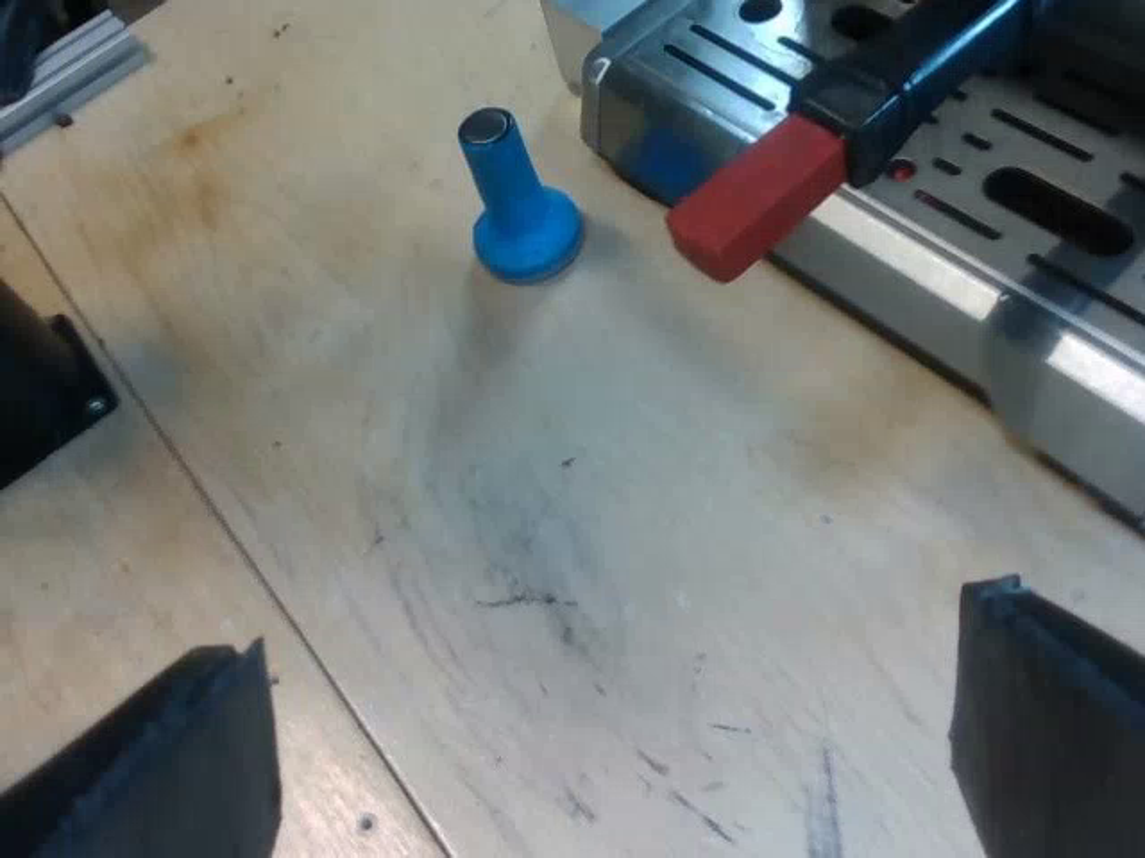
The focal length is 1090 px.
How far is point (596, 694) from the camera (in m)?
0.38
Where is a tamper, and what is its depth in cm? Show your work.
Position in the image: (519, 199)
Edge pixels: (458, 133), (556, 273)
Size in pixels = √((556 − 458)² + (273 − 133)²) = 171 px
Physical size ≈ 7.5 cm
Distance = focal length × physical size ÷ size in pixels = 1090 × 7.5 ÷ 171 = 47.8 cm
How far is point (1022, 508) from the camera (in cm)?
38.2
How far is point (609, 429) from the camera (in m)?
0.44
